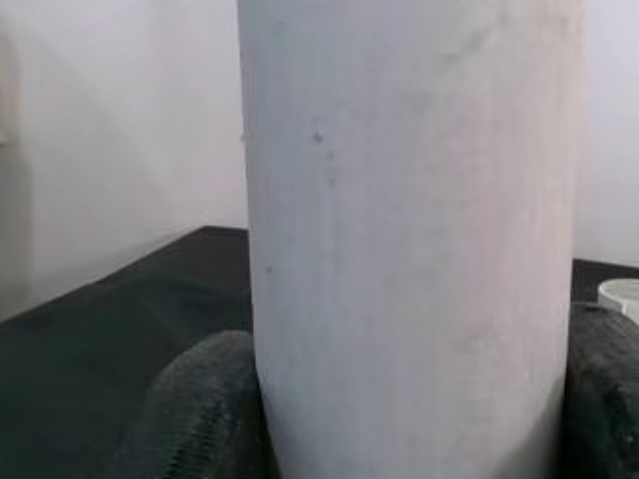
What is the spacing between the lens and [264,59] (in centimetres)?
7.0

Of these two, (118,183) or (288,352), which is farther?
(118,183)

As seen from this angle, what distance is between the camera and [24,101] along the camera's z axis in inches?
36.82

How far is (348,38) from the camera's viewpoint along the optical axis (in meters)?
0.064

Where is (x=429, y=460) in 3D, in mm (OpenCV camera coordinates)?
(10, 20, 71)

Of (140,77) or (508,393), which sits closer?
(508,393)

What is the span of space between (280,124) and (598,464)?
42 mm

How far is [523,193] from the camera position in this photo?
6.8cm

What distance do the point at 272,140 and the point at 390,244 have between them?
14 mm

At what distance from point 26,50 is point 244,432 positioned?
3.031ft

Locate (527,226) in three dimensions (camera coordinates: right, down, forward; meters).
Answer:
(0.018, -0.001, 0.069)

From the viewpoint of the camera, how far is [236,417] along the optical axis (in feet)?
0.254

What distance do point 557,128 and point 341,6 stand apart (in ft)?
0.070

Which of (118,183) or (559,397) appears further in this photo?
(118,183)

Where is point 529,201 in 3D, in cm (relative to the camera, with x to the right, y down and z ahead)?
(1.8, -0.3, 6.8)

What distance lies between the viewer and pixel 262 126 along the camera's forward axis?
7.2cm

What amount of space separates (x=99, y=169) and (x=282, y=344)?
89.4 centimetres

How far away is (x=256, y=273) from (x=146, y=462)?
2.0 centimetres

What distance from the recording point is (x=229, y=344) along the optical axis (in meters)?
0.090

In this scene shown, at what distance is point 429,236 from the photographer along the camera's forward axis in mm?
67

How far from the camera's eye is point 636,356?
79mm
